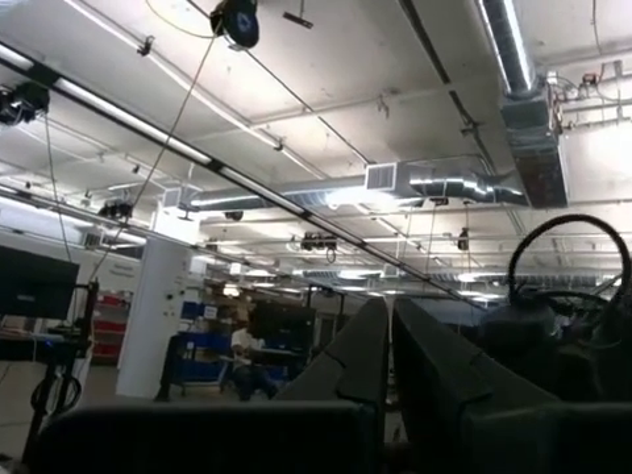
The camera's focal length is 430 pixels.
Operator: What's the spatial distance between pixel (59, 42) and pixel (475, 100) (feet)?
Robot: About 9.2 ft
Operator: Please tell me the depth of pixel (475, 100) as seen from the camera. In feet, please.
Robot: About 9.3 ft
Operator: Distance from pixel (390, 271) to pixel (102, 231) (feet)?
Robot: About 11.4 ft
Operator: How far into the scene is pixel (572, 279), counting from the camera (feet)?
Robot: About 15.8 ft
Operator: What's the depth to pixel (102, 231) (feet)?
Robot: About 17.0 ft
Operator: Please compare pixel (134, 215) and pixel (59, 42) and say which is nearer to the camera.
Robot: Pixel (59, 42)
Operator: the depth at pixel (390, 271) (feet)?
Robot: About 17.7 ft
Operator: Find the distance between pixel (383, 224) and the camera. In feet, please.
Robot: About 16.3 ft
